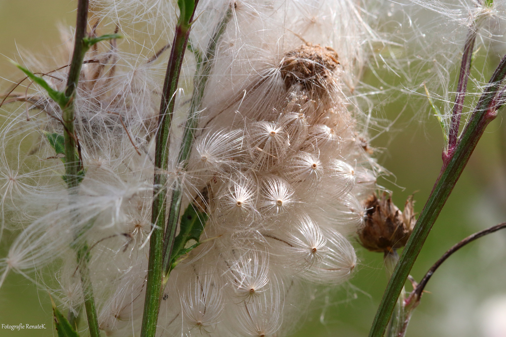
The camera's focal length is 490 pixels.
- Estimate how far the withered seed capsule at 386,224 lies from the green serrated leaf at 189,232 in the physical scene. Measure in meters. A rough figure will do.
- They're about 0.04 meters apart.
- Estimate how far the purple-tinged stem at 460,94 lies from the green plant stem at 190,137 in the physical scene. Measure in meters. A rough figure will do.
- They're about 0.05 meters apart.
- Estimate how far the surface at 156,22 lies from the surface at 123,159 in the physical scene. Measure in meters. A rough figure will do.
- They're about 0.03 meters apart.
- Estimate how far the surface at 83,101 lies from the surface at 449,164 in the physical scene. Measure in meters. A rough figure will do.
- They're about 0.07 meters apart.
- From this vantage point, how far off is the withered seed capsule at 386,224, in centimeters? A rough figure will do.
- Approximately 10 centimeters.
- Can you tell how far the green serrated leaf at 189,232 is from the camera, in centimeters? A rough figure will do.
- Estimated at 9 centimeters.
